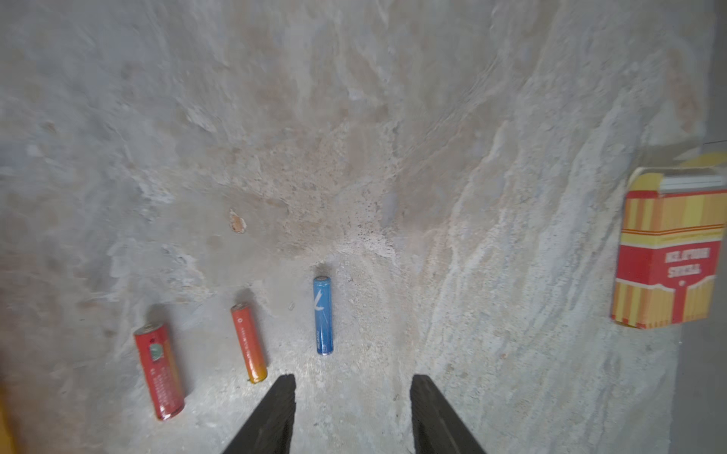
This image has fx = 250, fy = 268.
Seen from the camera, the surface at (x=72, y=156) lies at a depth of 12.5 cm.
Along the camera's viewing axis, the surface at (x=568, y=81) is 16.8 cm out.
The surface at (x=147, y=277) is at a depth of 13.9 cm.
Looking through the camera, the surface at (x=306, y=303) is about 15.7 cm away.
The scene depth at the surface at (x=62, y=350) is 13.6 cm.
The surface at (x=172, y=426) appears at a camera distance of 15.3 cm.
From the look of it, the surface at (x=125, y=269) is 13.6 cm from the camera.
